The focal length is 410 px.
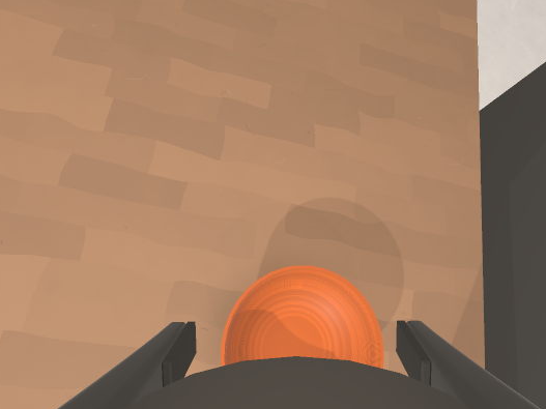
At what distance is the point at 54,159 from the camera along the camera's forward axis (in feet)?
1.274

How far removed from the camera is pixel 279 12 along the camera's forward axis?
0.498 meters

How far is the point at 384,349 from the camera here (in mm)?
403

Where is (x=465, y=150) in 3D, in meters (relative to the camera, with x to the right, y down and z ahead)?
(0.241, -0.067, 0.500)

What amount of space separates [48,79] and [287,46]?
0.257 meters

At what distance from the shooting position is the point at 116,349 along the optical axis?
0.353 m

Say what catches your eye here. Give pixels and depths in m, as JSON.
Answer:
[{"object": "bowl", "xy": [303, 320], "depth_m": 0.390}]

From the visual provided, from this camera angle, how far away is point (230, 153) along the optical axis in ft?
1.407

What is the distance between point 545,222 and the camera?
0.744 m

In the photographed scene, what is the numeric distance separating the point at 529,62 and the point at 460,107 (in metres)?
1.300

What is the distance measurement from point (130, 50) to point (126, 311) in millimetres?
268

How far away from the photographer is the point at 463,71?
0.538m

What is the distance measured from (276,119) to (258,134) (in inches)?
1.11

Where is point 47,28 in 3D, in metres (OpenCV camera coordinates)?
(-0.228, -0.179, 0.426)

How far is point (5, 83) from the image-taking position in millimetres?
400
